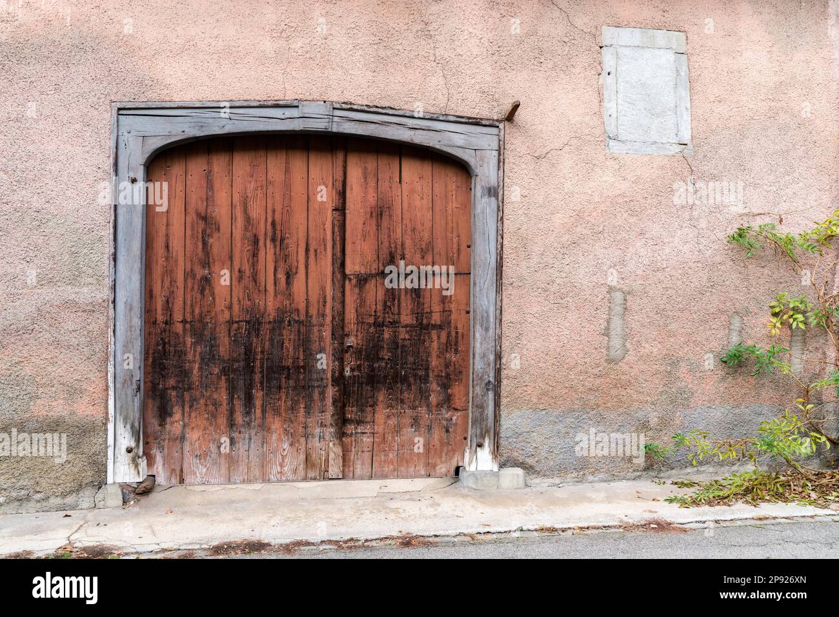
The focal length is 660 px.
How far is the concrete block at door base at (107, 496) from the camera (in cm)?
411.3
